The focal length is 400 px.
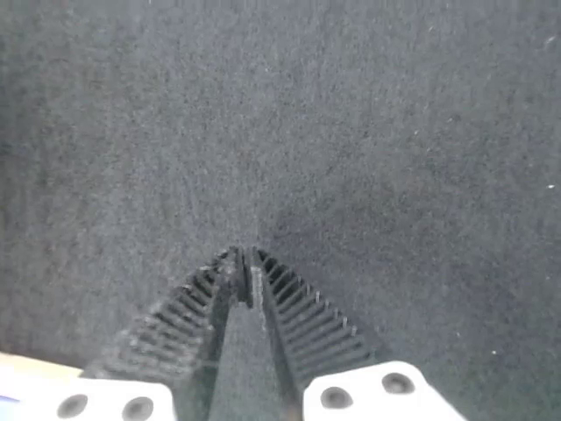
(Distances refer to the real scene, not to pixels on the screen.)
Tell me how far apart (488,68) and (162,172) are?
0.377 feet

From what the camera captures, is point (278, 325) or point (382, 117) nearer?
point (278, 325)

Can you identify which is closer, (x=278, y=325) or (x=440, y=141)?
(x=278, y=325)

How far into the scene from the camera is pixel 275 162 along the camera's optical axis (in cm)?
13.7

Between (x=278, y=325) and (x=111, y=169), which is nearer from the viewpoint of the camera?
(x=278, y=325)

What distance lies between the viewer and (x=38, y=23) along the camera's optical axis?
5.16 inches

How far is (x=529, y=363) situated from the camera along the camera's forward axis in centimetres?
14.8

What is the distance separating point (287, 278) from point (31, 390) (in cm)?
11.0

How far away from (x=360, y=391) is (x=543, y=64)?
0.124 metres

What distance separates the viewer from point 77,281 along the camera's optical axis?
144 mm

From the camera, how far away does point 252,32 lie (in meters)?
0.131

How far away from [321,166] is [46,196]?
0.316 ft

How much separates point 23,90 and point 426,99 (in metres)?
0.136

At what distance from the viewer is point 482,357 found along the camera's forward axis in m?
0.148

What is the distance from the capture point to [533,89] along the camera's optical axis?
13.4cm

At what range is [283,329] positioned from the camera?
93 mm

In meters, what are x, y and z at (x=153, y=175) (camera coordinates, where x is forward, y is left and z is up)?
(0.138, 0.042, 0.010)

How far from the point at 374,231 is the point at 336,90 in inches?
1.99

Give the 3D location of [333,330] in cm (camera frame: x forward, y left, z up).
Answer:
(9.2, -1.3, -2.9)

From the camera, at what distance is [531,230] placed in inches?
5.54

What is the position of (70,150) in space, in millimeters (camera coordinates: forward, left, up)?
(137, 70, 18)
